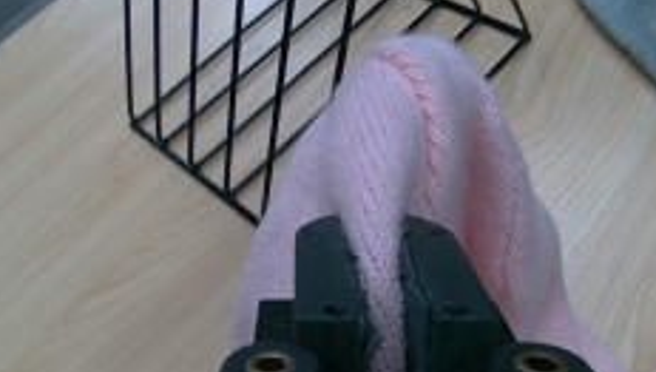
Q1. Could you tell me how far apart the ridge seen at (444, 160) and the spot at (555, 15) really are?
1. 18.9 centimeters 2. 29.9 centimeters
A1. 2.

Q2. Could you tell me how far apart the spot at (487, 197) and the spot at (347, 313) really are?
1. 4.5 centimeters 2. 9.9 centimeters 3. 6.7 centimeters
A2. 3.

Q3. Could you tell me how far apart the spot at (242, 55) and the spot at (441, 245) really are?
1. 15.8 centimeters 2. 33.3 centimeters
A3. 2.

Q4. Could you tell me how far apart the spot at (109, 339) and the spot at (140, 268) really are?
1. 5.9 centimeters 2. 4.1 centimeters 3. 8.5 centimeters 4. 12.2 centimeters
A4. 2.

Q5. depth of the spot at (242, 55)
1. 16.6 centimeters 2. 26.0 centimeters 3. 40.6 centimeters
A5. 3.

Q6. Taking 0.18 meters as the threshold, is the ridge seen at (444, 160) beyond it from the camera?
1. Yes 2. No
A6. 2.

